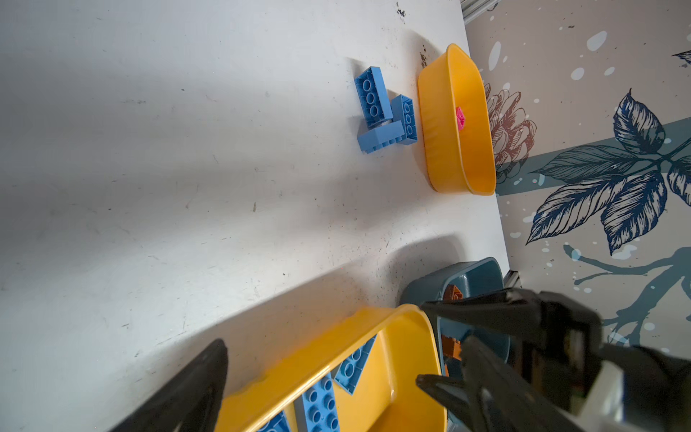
- Estimate the camera's range to the smaller yellow tray @ 387,404.
- 298 millimetres.
- the depth at the blue brick @ 370,86?
- 315 millimetres.
- Verify: width of the blue brick @ 370,86 > 20 millimetres?
- Yes.
